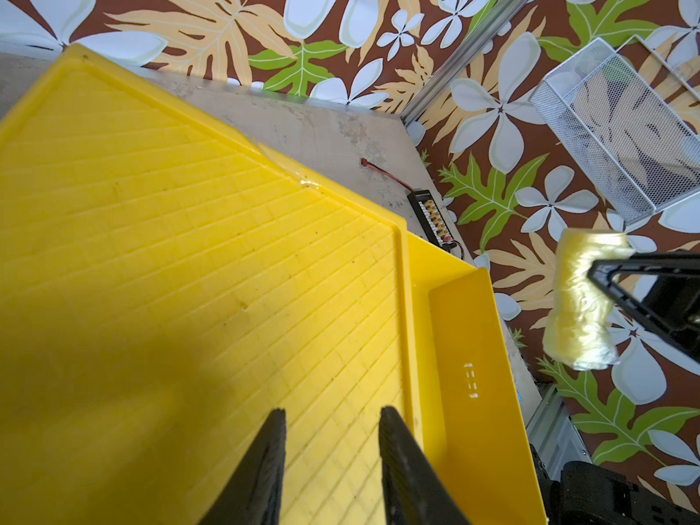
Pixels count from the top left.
> Give me the depth of point <562, 425>. (Unit: cm) Number only.
67.5
> Is it more than 37cm from the camera to point <636, 165>? Return a boolean.
True
> Which is more close to camera, point <470, 144> or point <408, 41>?
point <408, 41>
> how far point <562, 425> from point <319, 400>
(Unit: cm) Number only.
77.6
> distance point <408, 41> and point <636, 165>
(Unit: cm) Number only.
47.7
> Which is further off, point <319, 400> or point <587, 251>?
point <587, 251>
> What's the range from the camera to point <211, 173>, in cm? Number only.
14.2
> What distance separates point <587, 251> from point <470, 144>, in cm? Number only.
58.8
